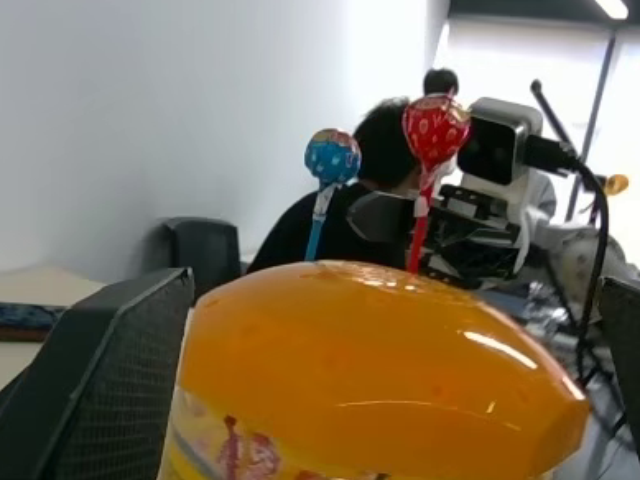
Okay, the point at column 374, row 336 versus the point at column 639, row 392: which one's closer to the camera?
the point at column 639, row 392

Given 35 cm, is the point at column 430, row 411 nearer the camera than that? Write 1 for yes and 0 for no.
1

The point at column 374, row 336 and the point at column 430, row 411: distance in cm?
approximately 2.5 cm

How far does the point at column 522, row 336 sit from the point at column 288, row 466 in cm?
approximately 8.4 cm

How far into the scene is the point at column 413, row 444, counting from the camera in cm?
approximately 16.5 cm

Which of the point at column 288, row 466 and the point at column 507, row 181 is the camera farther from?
the point at column 507, row 181

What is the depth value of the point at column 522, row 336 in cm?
approximately 20.1 cm

